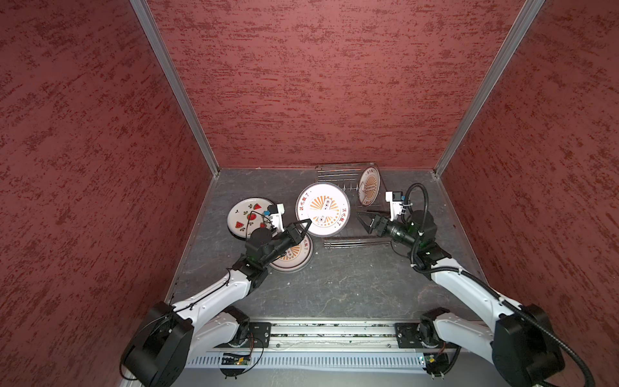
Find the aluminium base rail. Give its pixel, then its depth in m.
(285, 336), 0.763 m
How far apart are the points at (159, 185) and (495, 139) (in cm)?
126.1
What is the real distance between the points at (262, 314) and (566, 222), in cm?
94.2
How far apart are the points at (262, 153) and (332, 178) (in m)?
0.384
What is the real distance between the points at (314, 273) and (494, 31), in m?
1.059
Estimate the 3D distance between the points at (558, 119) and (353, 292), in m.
0.815
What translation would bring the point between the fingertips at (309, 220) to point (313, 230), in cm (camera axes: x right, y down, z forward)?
1.2, 3.1, -1.1
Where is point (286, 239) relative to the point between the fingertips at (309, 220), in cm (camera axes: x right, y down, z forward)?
-6.7, 4.8, -7.9
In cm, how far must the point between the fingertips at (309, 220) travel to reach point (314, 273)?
24.3
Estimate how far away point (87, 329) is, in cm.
57.1
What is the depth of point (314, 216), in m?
0.782
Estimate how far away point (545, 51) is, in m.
0.703
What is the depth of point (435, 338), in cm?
65.5
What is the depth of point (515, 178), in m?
0.798
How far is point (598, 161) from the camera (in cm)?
56.6
